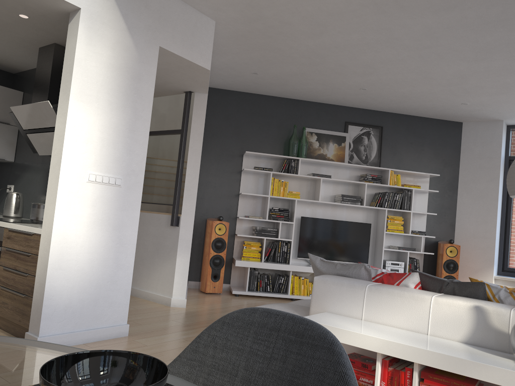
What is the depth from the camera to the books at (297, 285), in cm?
645.7
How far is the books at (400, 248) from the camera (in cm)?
683.5
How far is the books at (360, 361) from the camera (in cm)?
268.4
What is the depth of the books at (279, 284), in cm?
644.9
